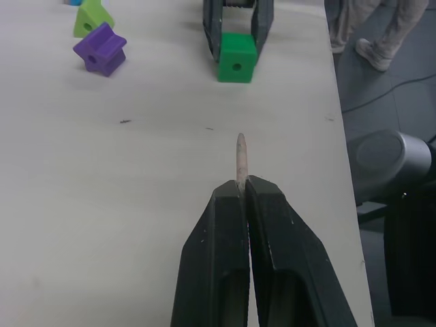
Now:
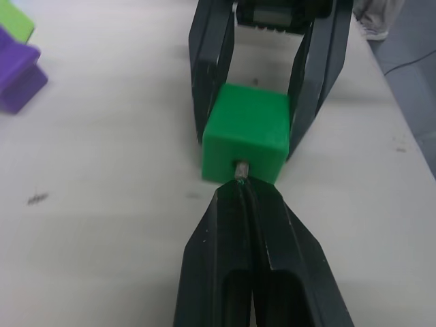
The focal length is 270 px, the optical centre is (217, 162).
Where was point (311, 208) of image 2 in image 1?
[271, 142]
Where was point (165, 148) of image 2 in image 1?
[195, 104]
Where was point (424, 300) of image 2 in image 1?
[317, 186]
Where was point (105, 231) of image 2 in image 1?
[162, 139]
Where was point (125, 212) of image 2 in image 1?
[171, 132]
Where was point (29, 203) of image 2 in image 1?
[121, 122]
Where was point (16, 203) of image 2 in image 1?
[114, 122]
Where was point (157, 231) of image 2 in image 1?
[188, 142]
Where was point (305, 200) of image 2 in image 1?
[268, 138]
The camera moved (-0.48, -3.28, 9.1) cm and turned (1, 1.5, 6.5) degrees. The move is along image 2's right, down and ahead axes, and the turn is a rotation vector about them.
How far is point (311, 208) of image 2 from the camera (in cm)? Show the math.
Same point in image 1: (271, 142)
Lens distortion: small
With the camera's turn undone = (271, 142) rotated by (-1, -1.5, -6.5) degrees = (261, 141)
Parallax in y = 141 - 208 = -67 px
Pixels from centre = 141 - 162 = -21 px
Depth = (focal length * move down - pixels from centre * move ahead) / parallax = (270 * (-3.28) - (-21) * 9.1) / (-67) = (-885.6 - (-191.1)) / (-67) = -694.5 / (-67) = 10.4 cm
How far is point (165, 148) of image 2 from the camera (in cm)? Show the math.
Same point in image 1: (195, 104)
Lens distortion: small
With the camera's turn undone = (195, 104) rotated by (-1, -1.5, -6.5) degrees = (182, 112)
Parallax in y = 112 - 148 = -36 px
Pixels from centre = 112 - 162 = -50 px
Depth = (focal length * move down - pixels from centre * move ahead) / parallax = (270 * (-3.28) - (-50) * 9.1) / (-36) = (-885.6 - (-455)) / (-36) = -430.6 / (-36) = 12.0 cm
